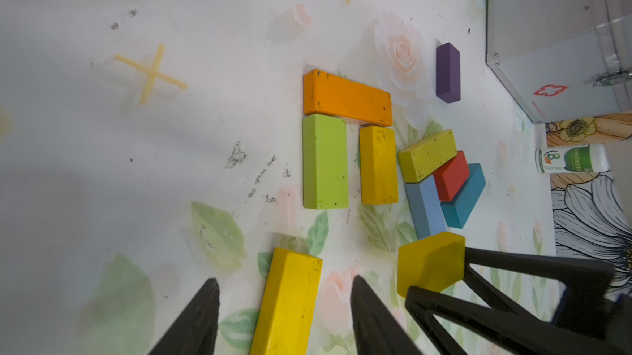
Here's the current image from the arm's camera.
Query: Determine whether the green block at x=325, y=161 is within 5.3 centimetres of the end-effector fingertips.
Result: No
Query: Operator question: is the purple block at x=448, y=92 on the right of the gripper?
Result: Yes
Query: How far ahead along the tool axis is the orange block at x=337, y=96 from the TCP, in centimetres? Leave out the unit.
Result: 11.4
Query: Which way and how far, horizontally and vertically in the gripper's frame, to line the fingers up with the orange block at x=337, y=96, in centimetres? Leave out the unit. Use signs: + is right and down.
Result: (3.6, -4.4)
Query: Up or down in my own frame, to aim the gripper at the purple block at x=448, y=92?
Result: up
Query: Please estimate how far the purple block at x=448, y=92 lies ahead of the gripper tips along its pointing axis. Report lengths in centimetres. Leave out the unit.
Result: 21.7
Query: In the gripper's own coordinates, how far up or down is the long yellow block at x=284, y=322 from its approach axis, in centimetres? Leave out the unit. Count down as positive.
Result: 5.3
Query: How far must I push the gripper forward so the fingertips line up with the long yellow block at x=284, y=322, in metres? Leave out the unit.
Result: 0.021
